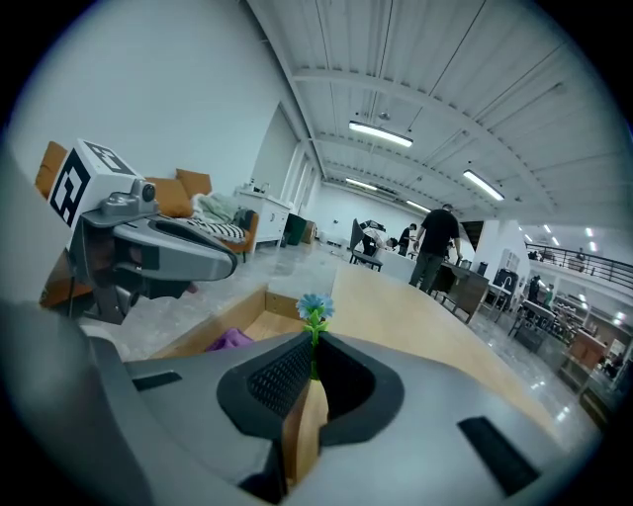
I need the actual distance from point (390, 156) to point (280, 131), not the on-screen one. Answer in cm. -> 254 cm
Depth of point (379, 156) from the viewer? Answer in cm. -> 306 cm
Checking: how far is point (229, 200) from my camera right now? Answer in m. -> 1.27 m
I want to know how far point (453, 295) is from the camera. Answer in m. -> 1.91 m
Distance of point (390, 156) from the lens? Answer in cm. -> 296 cm
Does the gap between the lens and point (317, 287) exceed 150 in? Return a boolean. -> False
